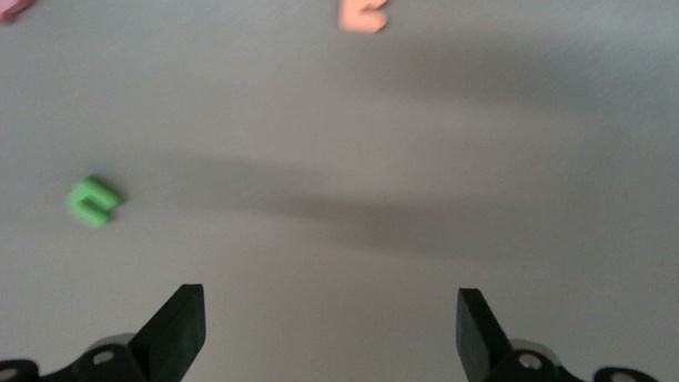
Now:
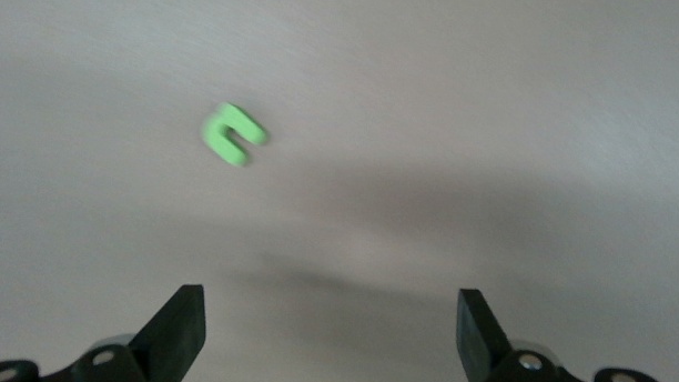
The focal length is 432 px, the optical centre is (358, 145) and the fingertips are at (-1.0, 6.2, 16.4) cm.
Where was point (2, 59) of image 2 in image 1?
out of view
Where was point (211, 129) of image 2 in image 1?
[72, 206]
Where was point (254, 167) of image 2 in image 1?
[119, 222]
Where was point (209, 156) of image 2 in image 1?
[76, 226]
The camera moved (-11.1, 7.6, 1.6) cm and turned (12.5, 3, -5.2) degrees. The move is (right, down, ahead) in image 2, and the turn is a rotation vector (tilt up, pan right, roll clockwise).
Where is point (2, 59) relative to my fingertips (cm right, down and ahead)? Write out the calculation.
Same point in image 1: out of view, so can't triangulate
Depth by eye ~ 21.2 cm
Right of the camera ~ -17.7 cm
Down from the camera ~ -4.3 cm
From the fingertips = (right, down, depth) - fingertips = (-17.7, -4.3, 21.2) - (-1.0, 6.2, 16.4) = (-16.7, -10.5, 4.8) cm
Between the fingers? no
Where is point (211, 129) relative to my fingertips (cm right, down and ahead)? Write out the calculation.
Same point in image 1: (72, 206)
Lens distortion: small
Corrected for the turn = (72, 206) rotated by (-12.5, -3, 5.2) degrees = (13, 281)
Shift in x = 13 - 211 = -198 px
Pixels from centre = 13 - 358 = -345 px
Depth = (focal length * move right - pixels from centre * move ahead) / shift = (432 * (-11.1) - (-345) * 1.6) / (-198) = (-4795.2 - (-552)) / (-198) = -4243.2 / (-198) = 21.4 cm
Right of the camera = (x - centre x) * depth / focal length = (211 - 358) * 21.4 / 432 = -7.3 cm
Down from the camera = (y - centre y) * depth / focal length = (129 - 145) * 21.4 / 432 = -0.8 cm
From the fingertips = (right, down, depth) - fingertips = (-7.3, -0.8, 21.4) - (-1.0, 6.2, 16.4) = (-6.3, -7.0, 5.0) cm
Between the fingers? no
